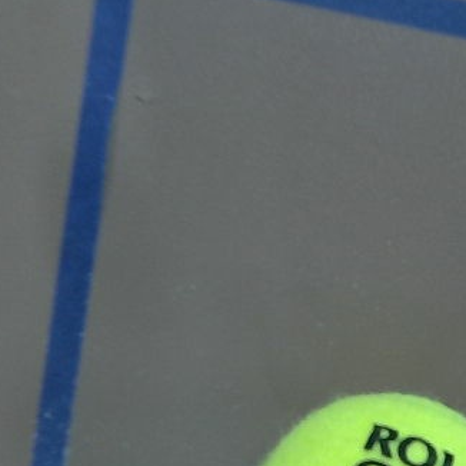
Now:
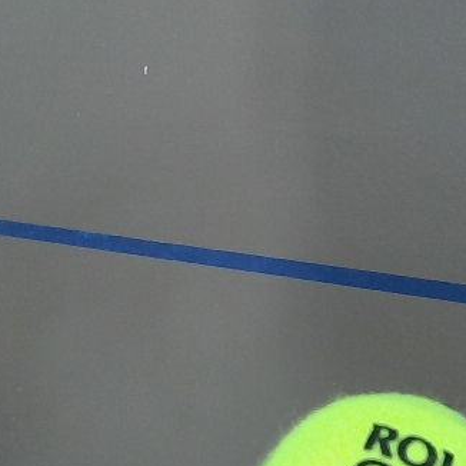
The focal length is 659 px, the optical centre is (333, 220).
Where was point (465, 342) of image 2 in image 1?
out of view
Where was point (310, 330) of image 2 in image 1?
out of view
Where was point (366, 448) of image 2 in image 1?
moved
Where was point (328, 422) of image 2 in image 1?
moved
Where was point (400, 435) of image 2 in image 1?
moved
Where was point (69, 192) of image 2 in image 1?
out of view
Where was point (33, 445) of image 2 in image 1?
out of view
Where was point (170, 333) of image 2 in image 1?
out of view
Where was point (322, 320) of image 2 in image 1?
out of view
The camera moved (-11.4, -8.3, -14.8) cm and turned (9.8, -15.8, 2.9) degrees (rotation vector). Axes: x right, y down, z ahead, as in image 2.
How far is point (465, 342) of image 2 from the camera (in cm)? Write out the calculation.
In image 1: out of view, so can't triangulate
Depth ≈ 35.3 cm
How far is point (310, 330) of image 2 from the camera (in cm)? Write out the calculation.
In image 1: out of view, so can't triangulate
Depth ≈ 37.4 cm
